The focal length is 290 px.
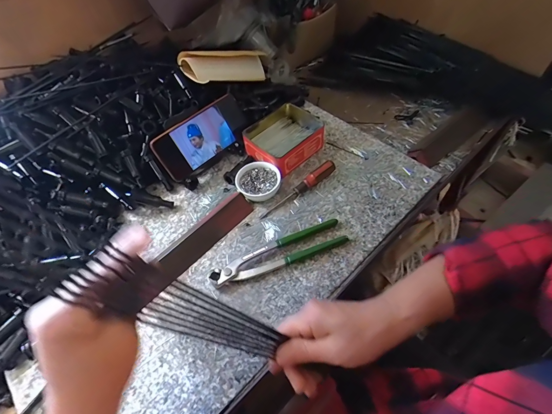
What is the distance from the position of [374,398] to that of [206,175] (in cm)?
45.9

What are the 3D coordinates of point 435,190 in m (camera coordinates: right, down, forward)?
(0.275, -0.028, 0.501)

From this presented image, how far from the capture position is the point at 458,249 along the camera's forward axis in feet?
0.98

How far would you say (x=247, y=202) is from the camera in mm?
474

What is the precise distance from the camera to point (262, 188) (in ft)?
1.56

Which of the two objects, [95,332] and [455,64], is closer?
[95,332]

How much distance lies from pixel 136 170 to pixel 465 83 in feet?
2.20

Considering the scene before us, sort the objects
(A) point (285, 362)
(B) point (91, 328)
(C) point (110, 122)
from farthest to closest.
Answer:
(C) point (110, 122)
(A) point (285, 362)
(B) point (91, 328)

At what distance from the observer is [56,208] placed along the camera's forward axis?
434 mm

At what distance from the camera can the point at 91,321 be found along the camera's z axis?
0.19 metres

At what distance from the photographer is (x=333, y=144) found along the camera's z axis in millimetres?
553

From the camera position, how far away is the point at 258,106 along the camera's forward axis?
575 mm

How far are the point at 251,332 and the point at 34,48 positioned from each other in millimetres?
572

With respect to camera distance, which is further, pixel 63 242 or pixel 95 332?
pixel 63 242

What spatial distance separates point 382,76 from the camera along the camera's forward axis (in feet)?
2.19

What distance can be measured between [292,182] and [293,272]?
16.7 centimetres

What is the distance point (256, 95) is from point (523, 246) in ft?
1.65

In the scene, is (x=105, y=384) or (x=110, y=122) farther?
(x=110, y=122)

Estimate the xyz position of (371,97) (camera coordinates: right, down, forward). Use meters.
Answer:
(0.219, -0.252, 0.666)

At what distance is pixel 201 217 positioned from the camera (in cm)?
47.2

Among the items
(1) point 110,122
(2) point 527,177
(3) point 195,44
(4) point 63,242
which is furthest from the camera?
(2) point 527,177

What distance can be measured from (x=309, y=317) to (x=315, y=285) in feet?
0.38

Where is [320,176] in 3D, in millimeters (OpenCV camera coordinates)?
(74, -51, 484)
